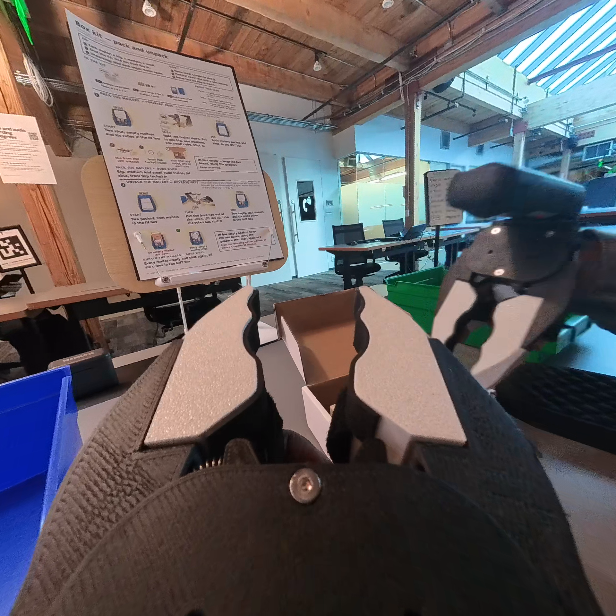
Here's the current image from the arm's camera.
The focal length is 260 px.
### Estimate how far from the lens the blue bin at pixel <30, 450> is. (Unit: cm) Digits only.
26.3

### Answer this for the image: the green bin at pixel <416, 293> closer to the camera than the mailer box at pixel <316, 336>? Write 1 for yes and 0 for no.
0

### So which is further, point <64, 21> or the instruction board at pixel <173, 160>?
point <64, 21>

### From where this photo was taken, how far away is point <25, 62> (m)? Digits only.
2.543

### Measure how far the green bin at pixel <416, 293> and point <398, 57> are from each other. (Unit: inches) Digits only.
198.8

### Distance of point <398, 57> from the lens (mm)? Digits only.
3803

